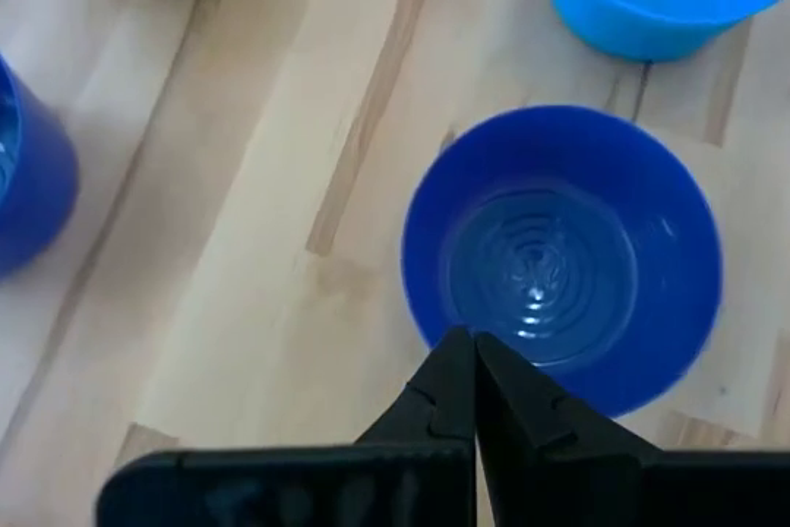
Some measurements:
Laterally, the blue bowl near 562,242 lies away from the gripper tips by 0.049 metres right.
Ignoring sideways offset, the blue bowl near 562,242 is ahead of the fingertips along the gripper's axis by 0.115 metres.
